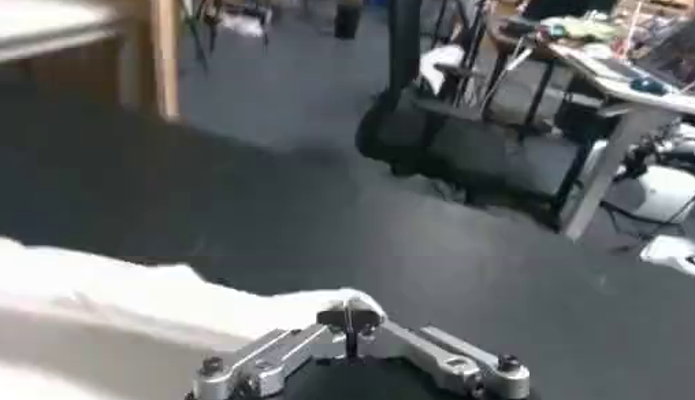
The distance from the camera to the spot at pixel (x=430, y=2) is 5.71 m.
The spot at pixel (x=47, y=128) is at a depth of 0.49 m.
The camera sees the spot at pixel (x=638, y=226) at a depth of 2.45 m.
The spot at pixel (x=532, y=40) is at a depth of 1.92 m.
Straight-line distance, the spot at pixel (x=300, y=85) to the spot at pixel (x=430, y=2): 3.05 m.
